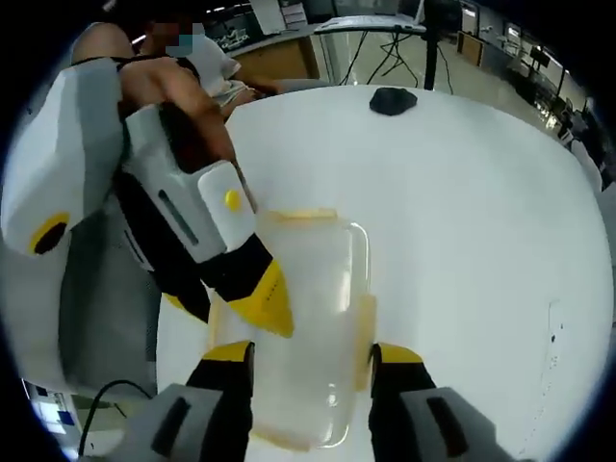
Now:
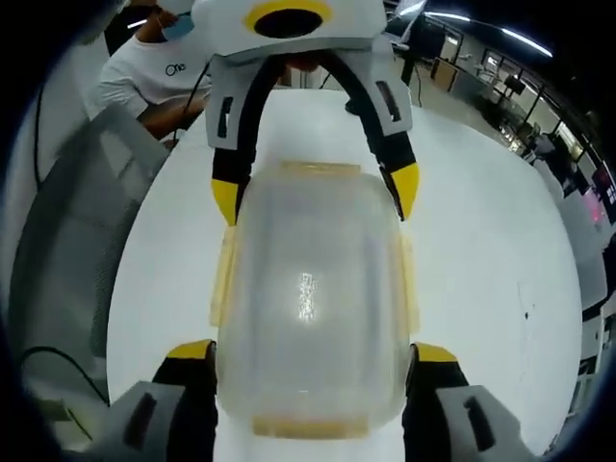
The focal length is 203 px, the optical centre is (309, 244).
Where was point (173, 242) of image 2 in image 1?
hidden
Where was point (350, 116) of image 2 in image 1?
[375, 116]
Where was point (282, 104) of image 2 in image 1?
[304, 109]
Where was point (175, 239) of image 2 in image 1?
hidden
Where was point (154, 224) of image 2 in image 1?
hidden
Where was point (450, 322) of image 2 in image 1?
[468, 347]
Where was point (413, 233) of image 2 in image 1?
[440, 254]
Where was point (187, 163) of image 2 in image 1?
hidden
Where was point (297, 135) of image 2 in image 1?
[321, 146]
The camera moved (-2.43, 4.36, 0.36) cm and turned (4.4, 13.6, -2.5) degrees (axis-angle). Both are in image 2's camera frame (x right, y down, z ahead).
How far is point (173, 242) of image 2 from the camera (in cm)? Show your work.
Match in image 1: hidden, so can't triangulate
Depth by eye ≈ 19.8 cm
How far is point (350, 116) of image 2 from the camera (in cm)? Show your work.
Match in image 1: (375, 116)
Lens distortion: too large to triangulate
Depth by eye ≈ 31.0 cm
